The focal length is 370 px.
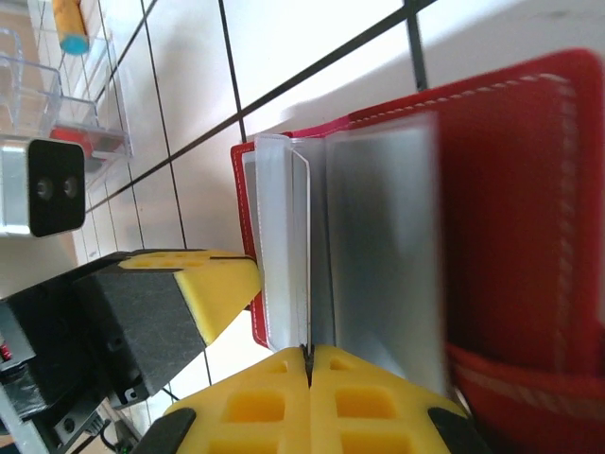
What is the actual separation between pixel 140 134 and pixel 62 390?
216 mm

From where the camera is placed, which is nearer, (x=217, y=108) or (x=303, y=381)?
(x=303, y=381)

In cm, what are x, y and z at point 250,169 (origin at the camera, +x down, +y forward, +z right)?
(-2.8, 16.8, -2.3)

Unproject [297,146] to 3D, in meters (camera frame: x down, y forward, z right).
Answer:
(-0.028, 0.124, -0.002)

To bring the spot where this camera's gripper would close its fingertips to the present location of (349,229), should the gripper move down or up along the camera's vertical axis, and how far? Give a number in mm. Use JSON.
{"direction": "up", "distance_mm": 35}

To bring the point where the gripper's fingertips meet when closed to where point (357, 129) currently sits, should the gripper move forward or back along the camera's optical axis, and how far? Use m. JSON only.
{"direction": "forward", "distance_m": 0.025}

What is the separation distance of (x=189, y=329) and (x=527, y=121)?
13.8 cm

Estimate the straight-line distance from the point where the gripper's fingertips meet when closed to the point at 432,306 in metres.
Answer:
0.035

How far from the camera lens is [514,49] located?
0.089 meters

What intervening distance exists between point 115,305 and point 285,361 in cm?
10.4

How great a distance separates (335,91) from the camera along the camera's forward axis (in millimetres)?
135

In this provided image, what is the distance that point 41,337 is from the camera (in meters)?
0.140

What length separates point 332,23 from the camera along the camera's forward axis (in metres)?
0.131

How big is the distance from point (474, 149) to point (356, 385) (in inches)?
2.39

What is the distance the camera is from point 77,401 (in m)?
0.154

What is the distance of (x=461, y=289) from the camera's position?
0.098 metres

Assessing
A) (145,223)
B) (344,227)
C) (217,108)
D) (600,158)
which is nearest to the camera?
(600,158)

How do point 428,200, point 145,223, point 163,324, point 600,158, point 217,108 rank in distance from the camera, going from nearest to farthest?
point 600,158 < point 428,200 < point 163,324 < point 217,108 < point 145,223

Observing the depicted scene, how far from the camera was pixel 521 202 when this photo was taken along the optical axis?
0.083 meters

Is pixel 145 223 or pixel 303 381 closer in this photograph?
pixel 303 381

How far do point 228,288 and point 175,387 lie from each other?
222 mm

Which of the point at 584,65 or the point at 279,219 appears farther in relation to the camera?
the point at 279,219

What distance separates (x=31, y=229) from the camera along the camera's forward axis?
153 mm

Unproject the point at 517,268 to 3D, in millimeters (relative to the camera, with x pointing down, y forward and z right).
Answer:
(9, 85, 50)

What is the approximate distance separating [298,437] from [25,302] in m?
0.132

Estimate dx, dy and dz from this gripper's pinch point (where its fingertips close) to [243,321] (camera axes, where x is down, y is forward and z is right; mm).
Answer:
(18, 124, -36)

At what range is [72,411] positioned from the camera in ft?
0.494
